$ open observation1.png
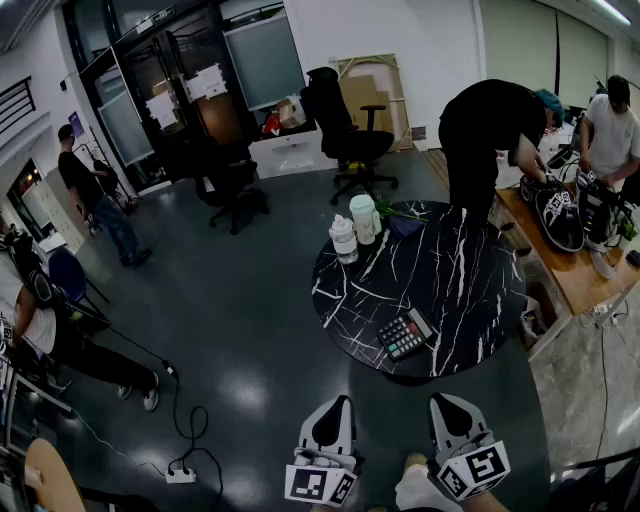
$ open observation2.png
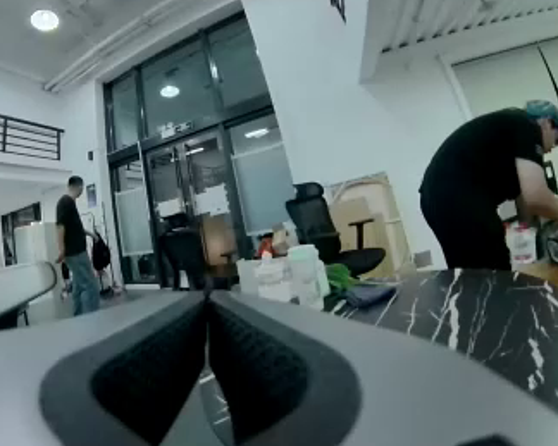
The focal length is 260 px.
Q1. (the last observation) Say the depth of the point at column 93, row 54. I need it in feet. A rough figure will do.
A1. 10 ft.

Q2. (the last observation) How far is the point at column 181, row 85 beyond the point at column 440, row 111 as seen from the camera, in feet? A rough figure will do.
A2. 3 ft.

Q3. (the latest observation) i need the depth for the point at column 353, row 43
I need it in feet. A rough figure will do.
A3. 8 ft.

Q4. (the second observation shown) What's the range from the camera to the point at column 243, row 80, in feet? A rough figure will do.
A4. 12 ft.

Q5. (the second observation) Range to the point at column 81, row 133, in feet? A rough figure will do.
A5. 12 ft.

